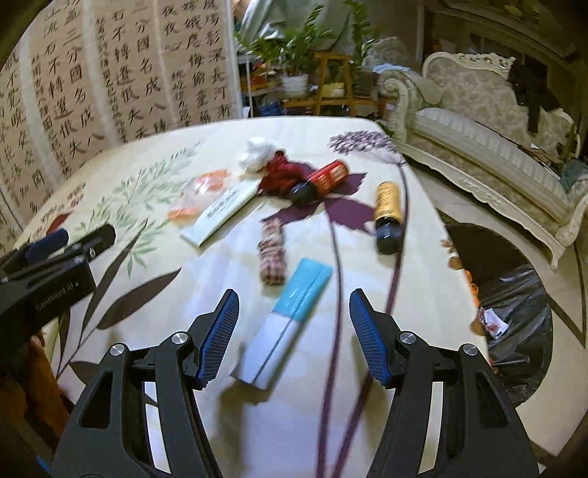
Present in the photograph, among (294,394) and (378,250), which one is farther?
(378,250)

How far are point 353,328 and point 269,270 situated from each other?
6.6 cm

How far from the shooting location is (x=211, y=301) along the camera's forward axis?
0.473 ft

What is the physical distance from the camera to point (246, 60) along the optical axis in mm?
966

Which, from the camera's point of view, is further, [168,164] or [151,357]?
[168,164]

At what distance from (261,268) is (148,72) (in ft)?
3.31

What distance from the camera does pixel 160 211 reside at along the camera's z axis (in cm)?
21.8

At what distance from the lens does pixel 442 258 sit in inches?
6.20

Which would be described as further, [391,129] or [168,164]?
[391,129]

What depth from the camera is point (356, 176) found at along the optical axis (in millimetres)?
244

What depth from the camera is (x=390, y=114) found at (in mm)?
1375

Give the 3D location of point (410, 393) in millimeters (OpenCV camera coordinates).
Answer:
(34, 46, 48)

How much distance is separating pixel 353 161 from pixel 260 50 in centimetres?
116.9

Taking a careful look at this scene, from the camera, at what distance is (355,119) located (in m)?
0.40

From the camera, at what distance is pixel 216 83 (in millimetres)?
839

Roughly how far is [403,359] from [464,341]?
89 mm

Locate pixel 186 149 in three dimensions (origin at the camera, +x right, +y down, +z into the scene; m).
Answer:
(-0.187, -0.153, 0.339)
